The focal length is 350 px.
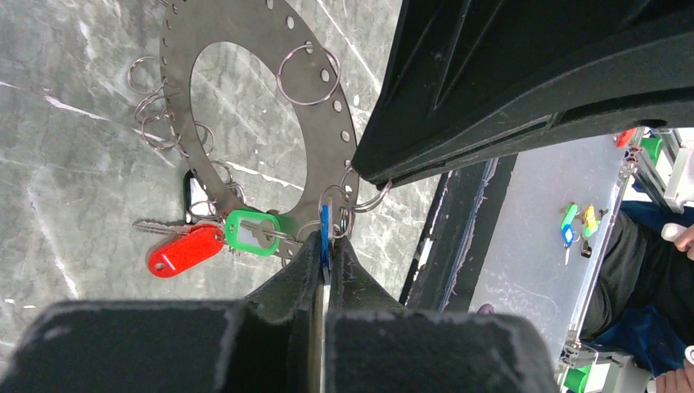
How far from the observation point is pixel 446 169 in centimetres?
11.6

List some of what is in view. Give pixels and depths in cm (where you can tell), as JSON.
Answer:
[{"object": "red tag", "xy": [184, 252], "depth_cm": 22.5}, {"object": "dark key", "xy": [194, 192], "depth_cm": 23.1}, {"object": "keyring", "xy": [245, 20]}, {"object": "blue tag", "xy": [325, 229], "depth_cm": 12.3}, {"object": "green tag", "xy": [250, 232], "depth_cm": 17.1}]

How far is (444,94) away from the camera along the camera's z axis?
0.100m

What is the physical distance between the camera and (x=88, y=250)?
203mm

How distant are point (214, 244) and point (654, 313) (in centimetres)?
111.4

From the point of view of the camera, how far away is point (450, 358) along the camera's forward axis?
31 mm

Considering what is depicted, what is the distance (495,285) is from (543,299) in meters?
0.171

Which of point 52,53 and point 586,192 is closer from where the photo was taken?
point 52,53

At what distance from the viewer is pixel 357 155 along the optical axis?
0.126 m

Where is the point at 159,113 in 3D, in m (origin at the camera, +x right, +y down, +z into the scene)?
(-0.113, -0.051, 0.211)

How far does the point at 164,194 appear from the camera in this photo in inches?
8.72

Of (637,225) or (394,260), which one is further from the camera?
(637,225)

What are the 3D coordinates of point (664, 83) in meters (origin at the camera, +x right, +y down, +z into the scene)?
(0.061, -0.022, 0.067)

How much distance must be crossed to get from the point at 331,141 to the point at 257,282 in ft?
0.574

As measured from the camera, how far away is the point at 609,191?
26.63 inches

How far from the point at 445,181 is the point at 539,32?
310mm

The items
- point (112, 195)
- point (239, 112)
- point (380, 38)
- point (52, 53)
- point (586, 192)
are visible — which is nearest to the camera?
point (52, 53)

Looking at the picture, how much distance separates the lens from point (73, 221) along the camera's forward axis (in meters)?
0.196
